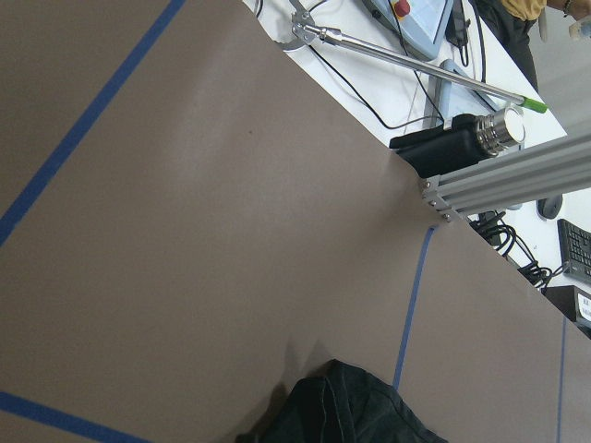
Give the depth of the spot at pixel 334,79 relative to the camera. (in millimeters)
678 millimeters
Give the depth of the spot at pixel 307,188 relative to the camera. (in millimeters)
453 millimeters
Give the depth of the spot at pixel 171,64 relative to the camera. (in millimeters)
383 millimeters
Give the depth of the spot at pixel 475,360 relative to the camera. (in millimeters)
576 millimeters
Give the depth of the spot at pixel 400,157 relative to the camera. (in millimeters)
604 millimeters
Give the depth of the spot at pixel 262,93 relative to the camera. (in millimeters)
442 millimeters
